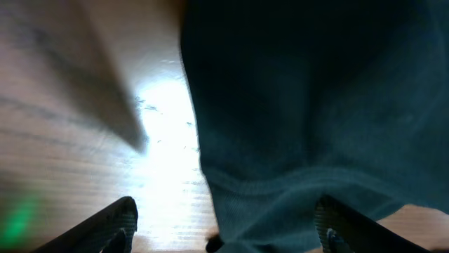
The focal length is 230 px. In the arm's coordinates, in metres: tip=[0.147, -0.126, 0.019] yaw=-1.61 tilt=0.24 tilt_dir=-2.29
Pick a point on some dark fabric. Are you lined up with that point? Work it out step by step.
Dark fabric: pixel (317, 74)
Where the gripper would land: (214, 162)
Offset right in the picture ≈ 0.046 m
Offset up in the picture ≈ 0.044 m
Picture right, in the arm's axes = (cos(yaw), sin(yaw)) = (cos(-1.61), sin(-1.61)) = (-0.039, -0.999)
Picture up, in the arm's axes = (-sin(yaw), cos(yaw)) = (0.999, -0.039)
Move = offset right · picture right + offset up · picture up = 0.046 · (-0.039, -0.999) + 0.044 · (0.999, -0.039) = (0.042, -0.048) m
Goal = tip + move = (0.147, -0.126) + (0.042, -0.048) = (0.189, -0.174) m
Distance to move = √(0.042² + (-0.048)²) = 0.064 m
Lined up (within 0.02 m)? 0.064 ≥ 0.02, so no
